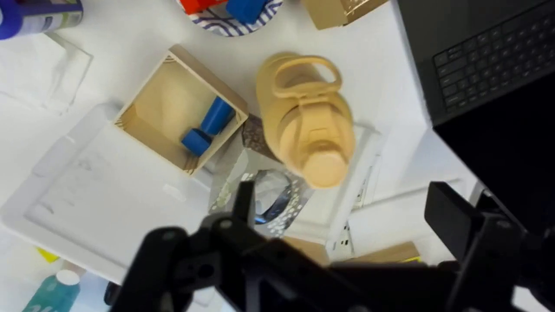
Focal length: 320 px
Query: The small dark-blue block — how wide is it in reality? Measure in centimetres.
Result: 3.9
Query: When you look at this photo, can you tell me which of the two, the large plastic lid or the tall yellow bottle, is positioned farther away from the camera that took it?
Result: large plastic lid
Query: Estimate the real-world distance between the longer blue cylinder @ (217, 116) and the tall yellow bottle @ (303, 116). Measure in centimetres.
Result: 22.4
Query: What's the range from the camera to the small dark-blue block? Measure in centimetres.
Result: 49.7
